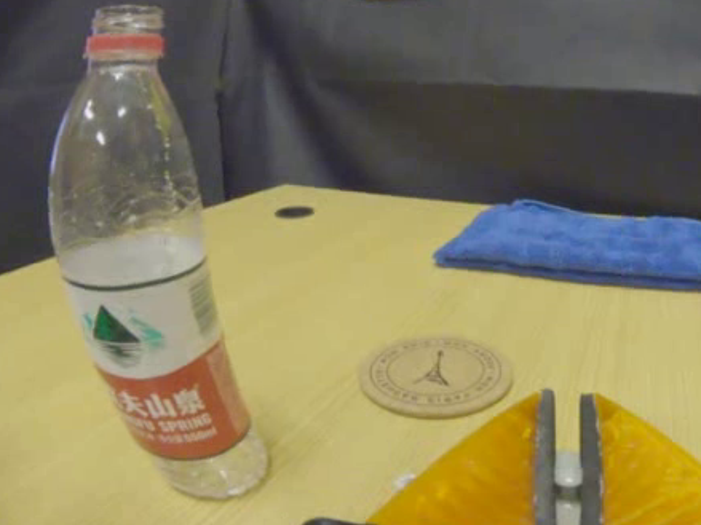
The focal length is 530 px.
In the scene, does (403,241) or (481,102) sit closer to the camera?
(403,241)

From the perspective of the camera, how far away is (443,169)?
765 millimetres

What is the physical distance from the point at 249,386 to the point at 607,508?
10.75 inches

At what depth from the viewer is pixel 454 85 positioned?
2.304 feet

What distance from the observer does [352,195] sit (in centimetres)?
85.4

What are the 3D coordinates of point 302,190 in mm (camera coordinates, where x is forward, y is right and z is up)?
(912, -89, 138)

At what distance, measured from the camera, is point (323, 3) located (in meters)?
0.832

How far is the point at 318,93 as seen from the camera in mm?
880

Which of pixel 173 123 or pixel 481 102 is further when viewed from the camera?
pixel 481 102

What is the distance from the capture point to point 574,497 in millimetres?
95

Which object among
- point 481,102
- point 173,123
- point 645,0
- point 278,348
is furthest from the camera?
point 481,102

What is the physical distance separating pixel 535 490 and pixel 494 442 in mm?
26

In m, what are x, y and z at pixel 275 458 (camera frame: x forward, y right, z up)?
(0.258, -0.050, -0.116)

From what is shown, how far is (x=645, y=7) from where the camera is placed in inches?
19.81

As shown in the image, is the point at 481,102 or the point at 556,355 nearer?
the point at 556,355

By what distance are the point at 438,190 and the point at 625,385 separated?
0.554 m

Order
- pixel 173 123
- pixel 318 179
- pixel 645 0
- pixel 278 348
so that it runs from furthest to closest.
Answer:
pixel 318 179
pixel 645 0
pixel 278 348
pixel 173 123

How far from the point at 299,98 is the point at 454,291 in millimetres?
630

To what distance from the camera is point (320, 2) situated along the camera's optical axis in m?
0.834

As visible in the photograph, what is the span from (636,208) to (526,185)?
0.530ft

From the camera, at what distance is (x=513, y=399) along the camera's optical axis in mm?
285

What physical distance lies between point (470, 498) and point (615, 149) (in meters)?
0.622

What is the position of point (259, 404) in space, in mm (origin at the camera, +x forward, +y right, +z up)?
(309, -64, -98)
